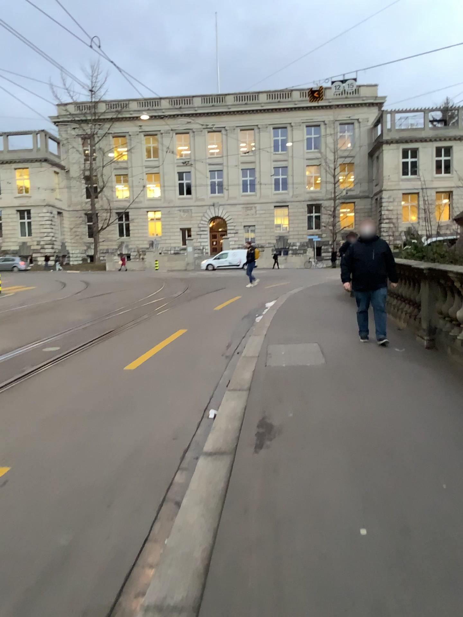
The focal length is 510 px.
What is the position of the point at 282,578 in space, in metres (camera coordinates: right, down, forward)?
(0.23, 1.22, 2.25)

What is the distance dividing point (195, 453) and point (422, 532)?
1893 mm

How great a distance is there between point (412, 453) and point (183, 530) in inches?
65.0

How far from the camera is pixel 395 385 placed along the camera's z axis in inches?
197

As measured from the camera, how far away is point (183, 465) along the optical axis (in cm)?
375

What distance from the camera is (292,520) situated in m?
2.69

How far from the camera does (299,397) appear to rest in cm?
475

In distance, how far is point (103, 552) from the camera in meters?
2.66

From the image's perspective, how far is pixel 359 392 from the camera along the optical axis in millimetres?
4797

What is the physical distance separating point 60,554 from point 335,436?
6.69 ft

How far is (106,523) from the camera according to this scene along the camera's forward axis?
294 cm

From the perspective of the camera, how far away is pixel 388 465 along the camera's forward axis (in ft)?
10.8

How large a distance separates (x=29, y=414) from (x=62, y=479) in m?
1.49

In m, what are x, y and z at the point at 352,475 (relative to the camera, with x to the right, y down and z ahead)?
(0.75, 1.07, 3.17)

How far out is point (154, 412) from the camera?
486 centimetres

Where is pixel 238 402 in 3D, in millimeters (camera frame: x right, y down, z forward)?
(78, 953, 4824)
